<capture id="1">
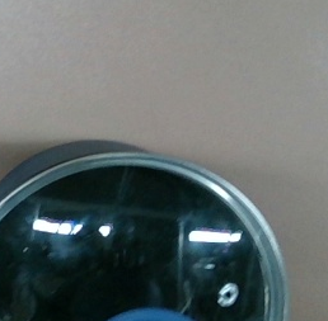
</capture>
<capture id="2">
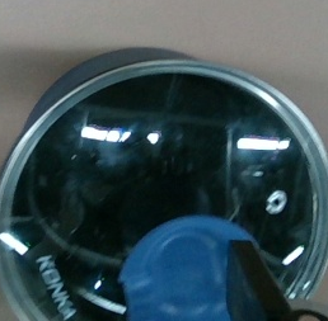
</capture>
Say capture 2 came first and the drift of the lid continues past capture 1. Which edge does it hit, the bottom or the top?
The bottom
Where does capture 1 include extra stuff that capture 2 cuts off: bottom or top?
Top
